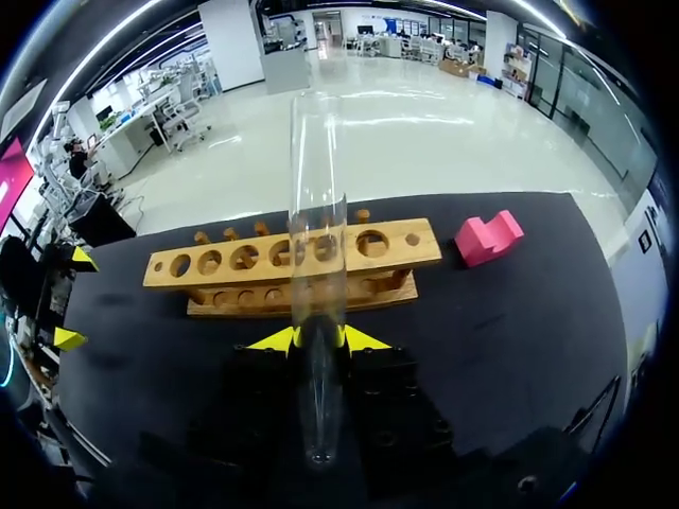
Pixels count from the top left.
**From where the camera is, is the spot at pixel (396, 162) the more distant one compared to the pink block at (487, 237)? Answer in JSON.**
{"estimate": true}

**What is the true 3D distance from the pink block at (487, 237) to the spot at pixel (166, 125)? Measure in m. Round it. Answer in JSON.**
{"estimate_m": 3.3}

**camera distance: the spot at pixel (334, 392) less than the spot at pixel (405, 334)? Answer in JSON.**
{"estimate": true}

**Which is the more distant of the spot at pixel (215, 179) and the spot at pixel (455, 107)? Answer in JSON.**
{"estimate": "spot at pixel (455, 107)"}

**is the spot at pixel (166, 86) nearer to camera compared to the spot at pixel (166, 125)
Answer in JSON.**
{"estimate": false}

